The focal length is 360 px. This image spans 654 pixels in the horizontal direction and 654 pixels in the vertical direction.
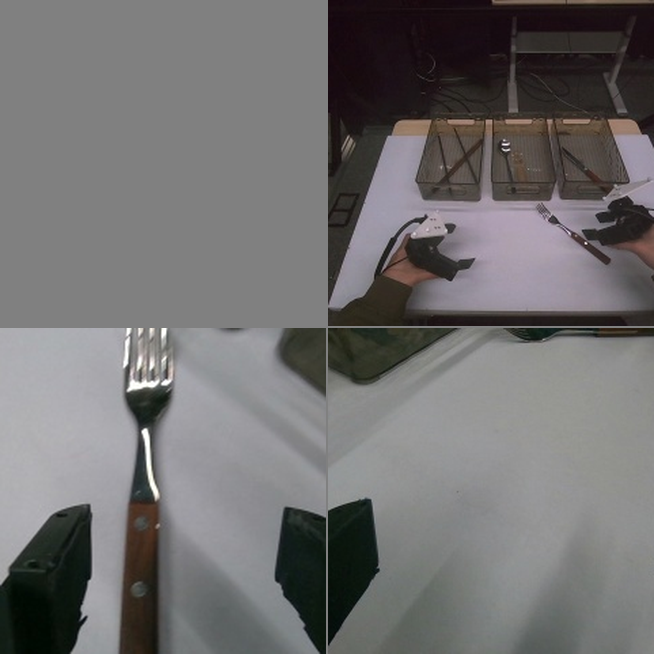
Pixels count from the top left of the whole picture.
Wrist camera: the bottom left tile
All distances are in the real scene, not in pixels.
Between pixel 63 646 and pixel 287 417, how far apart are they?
0.141 metres

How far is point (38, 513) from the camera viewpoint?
0.525 feet

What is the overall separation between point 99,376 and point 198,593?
0.386 ft

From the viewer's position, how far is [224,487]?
159 mm

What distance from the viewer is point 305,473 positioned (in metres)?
0.159

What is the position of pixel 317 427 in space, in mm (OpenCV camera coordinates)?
(70, -29, 166)

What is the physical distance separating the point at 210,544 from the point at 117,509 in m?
0.043

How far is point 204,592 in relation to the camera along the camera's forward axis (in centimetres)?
14.4

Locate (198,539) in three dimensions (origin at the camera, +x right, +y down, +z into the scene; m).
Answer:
(0.015, 0.021, 0.152)

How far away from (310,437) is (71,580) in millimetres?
130

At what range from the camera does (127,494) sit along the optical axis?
6.32 inches

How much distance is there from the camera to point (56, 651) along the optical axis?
69 mm

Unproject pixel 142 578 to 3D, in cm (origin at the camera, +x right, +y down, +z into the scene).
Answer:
(-0.8, 3.5, 13.9)

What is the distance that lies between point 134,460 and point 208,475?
35 millimetres

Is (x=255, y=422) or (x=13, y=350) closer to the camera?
(x=255, y=422)

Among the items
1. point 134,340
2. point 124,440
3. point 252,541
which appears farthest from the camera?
point 134,340

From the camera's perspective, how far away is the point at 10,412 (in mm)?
180

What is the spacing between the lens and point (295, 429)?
0.167 meters

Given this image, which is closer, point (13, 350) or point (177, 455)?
point (177, 455)

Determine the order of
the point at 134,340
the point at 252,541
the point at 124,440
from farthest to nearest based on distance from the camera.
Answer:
the point at 134,340 > the point at 124,440 > the point at 252,541

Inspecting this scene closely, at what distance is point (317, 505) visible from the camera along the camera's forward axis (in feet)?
0.505

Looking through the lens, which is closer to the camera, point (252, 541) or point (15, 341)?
point (252, 541)

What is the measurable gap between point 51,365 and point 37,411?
28 millimetres
